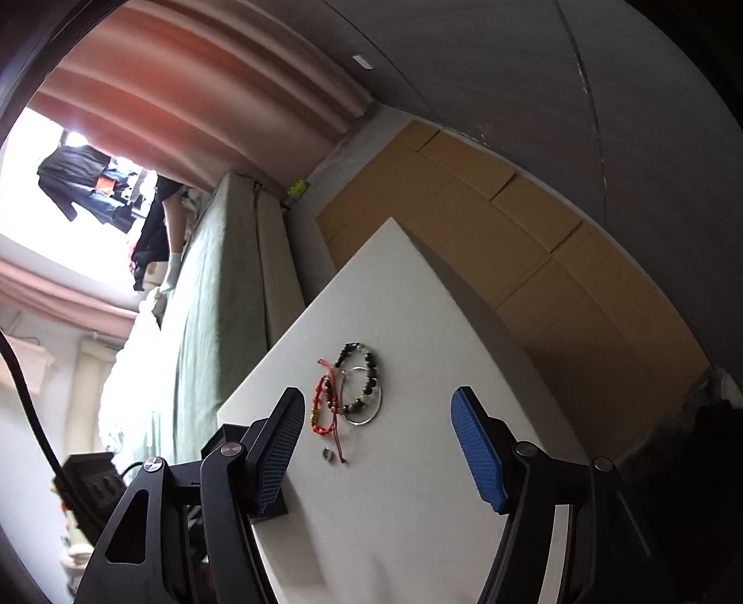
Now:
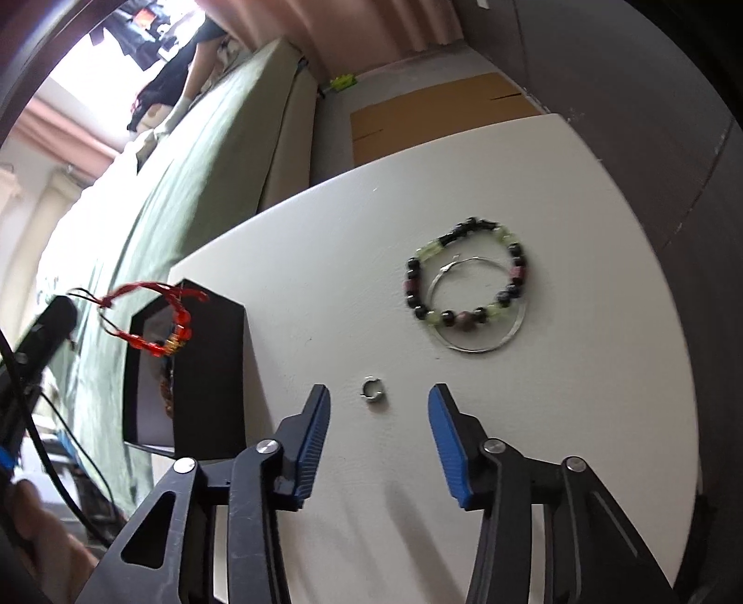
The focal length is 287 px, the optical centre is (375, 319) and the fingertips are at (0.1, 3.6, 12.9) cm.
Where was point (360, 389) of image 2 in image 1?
[322, 456]
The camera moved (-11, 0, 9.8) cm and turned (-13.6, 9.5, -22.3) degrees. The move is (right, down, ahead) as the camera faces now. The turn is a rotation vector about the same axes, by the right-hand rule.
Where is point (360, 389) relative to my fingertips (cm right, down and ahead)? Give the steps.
Same point in image 1: (322, 456)
Lens distortion: too large to triangulate
Estimated depth ≈ 14.6 cm
Right of the camera = (x − centre x) × depth / focal length = (360 − 375) × 14.6 / 287 = -0.8 cm
Down from the camera = (y − centre y) × depth / focal length = (389 − 319) × 14.6 / 287 = 3.6 cm
Offset = (right, down, depth) − fingertips = (-0.8, 3.6, 14.6) − (0.1, 3.6, 12.9) = (-0.9, 0.0, 1.7) cm
Would the fingertips close on that exact spot? no
